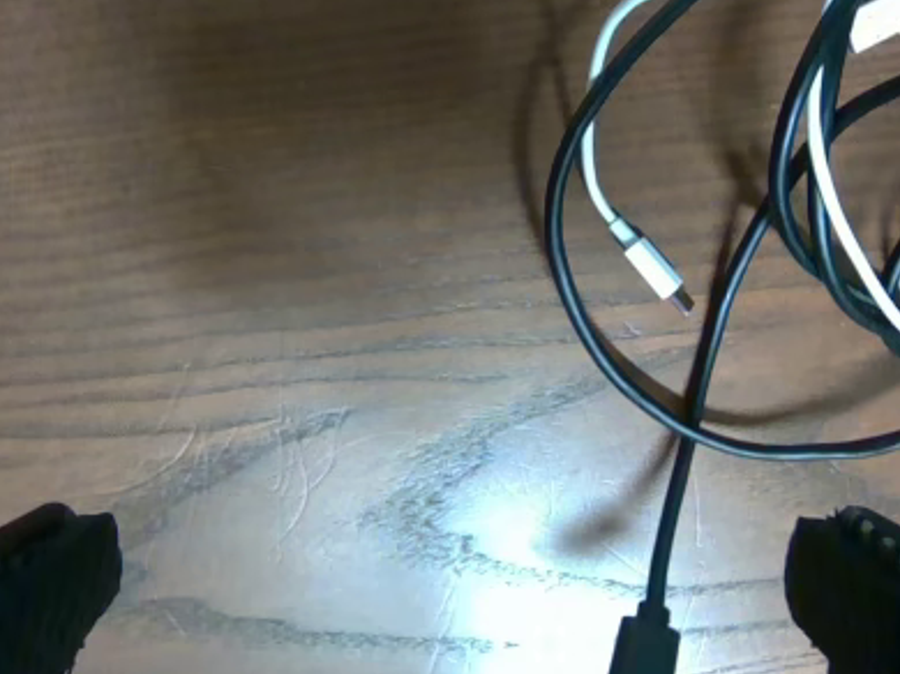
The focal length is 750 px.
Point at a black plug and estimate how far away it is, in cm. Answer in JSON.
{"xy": [645, 656], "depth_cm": 19.8}
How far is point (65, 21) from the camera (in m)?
0.194
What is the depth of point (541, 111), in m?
0.205
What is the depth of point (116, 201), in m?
0.199
